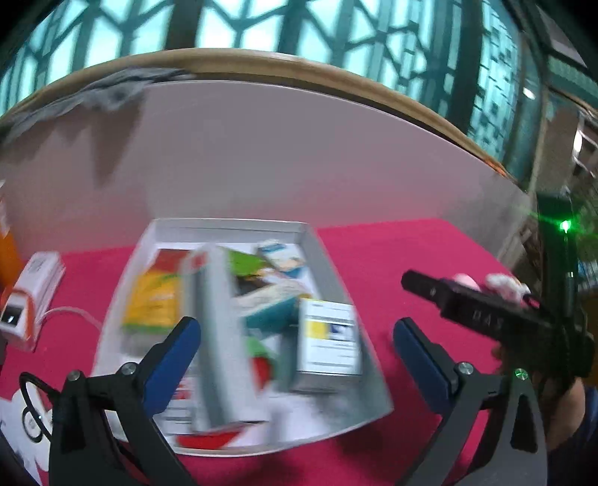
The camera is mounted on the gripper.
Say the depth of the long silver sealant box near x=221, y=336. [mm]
In camera coordinates, the long silver sealant box near x=221, y=336 has a depth of 153 millimeters.

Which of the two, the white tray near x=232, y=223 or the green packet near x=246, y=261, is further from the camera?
Of the white tray near x=232, y=223 and the green packet near x=246, y=261, the one sitting further away is the white tray.

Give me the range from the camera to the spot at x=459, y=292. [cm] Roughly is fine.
The spot at x=459, y=292 appears at a camera distance of 11 centimeters.

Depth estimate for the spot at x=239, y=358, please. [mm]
The spot at x=239, y=358 appears at a camera distance of 143 millimeters.

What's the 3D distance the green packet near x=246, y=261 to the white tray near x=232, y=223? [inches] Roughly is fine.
The distance of the green packet near x=246, y=261 from the white tray near x=232, y=223 is about 3 inches.

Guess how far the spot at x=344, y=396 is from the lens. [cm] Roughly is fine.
The spot at x=344, y=396 is at a depth of 19 centimeters.

